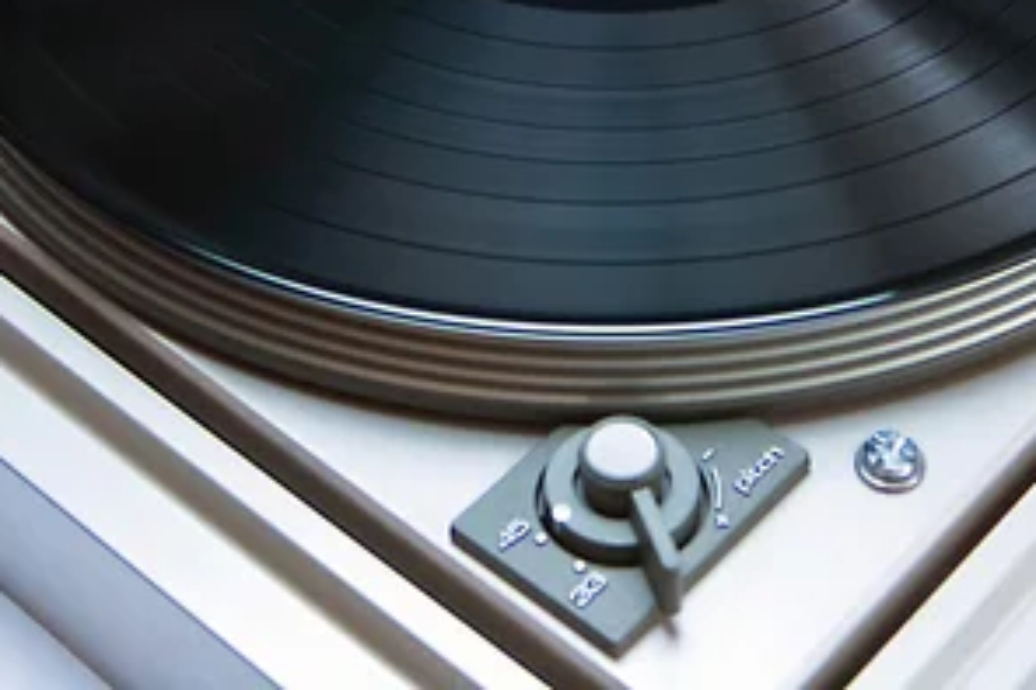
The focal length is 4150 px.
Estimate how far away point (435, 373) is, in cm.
79.6
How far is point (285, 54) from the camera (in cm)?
84.7
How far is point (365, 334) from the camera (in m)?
0.797
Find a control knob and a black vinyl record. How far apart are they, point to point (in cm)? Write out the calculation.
Control knob: pixel (624, 502), depth ~ 77.6 cm
Black vinyl record: pixel (547, 82), depth ~ 83.9 cm
Gap across the image ~ 7.9 cm
Depth gap = 83.9 - 77.6 = 6.3 cm
Total distance = sqrt(gap across the image**2 + depth gap**2) = sqrt(7.9**2 + 6.3**2) = 10.1 cm
